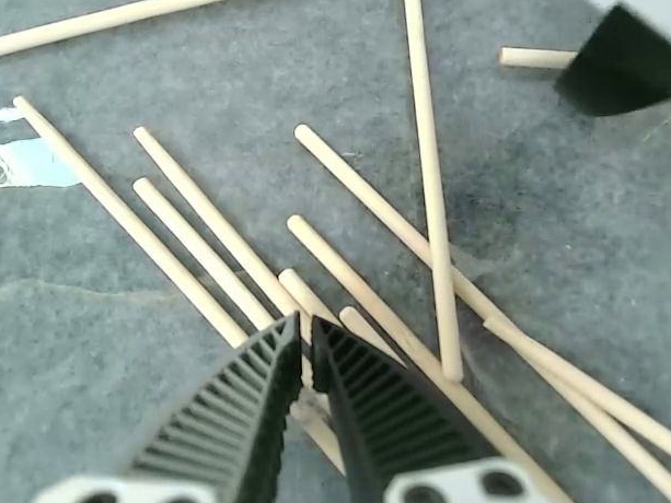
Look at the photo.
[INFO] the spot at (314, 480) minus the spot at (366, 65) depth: -0.034 meters.
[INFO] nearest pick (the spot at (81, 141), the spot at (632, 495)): The spot at (632, 495).
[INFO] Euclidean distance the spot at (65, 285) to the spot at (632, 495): 0.174 meters.
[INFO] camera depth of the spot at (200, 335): 0.148 meters.
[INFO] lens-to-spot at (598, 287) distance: 0.150 meters.
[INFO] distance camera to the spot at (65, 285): 0.152 meters.
